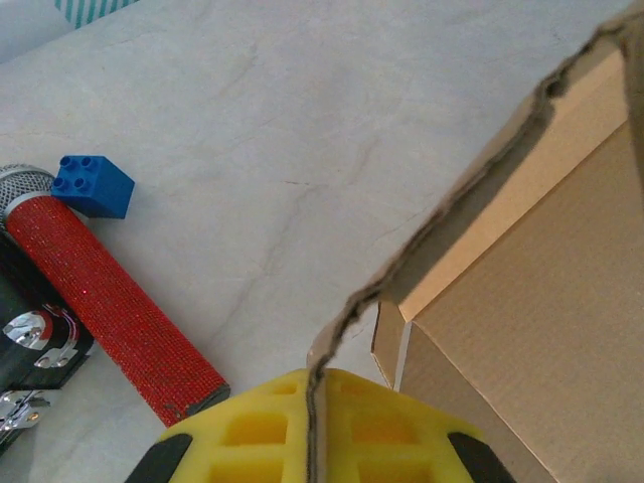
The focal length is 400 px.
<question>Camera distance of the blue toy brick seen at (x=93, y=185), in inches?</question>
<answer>Maybe 10.4 inches.</answer>
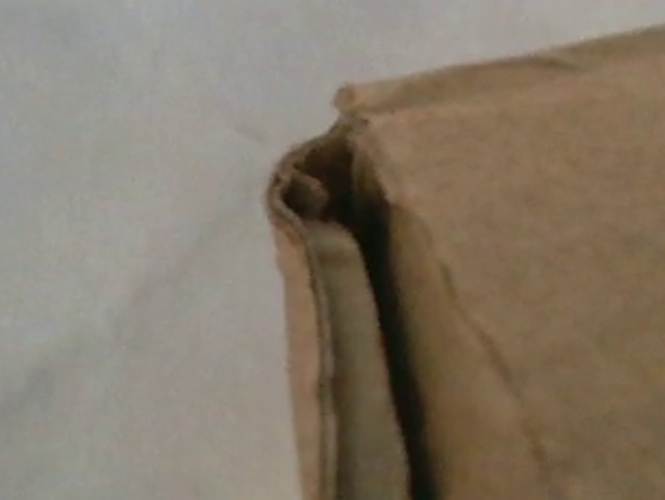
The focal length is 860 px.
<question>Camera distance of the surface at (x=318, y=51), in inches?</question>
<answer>Maybe 10.0 inches.</answer>
